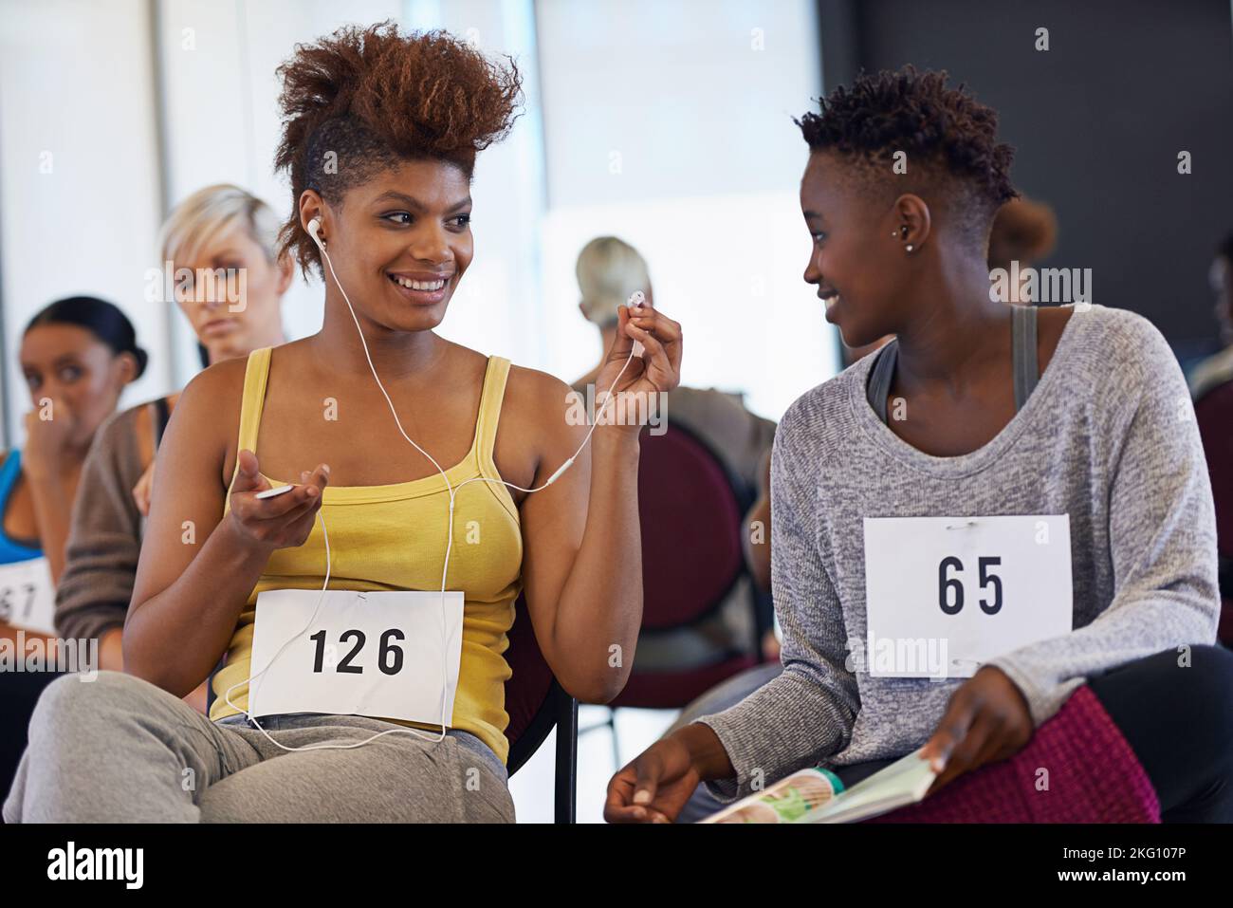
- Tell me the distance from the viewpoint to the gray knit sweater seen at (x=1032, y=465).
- Roughly 190.3 centimeters
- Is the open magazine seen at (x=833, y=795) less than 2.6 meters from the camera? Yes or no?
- Yes
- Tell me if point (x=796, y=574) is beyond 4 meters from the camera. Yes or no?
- No
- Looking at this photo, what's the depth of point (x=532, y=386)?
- Roughly 215.7 centimeters
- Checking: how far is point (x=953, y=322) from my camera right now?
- Roughly 197.5 centimeters
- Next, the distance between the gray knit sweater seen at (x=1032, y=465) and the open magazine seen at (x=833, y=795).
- Roughly 38.3 centimeters
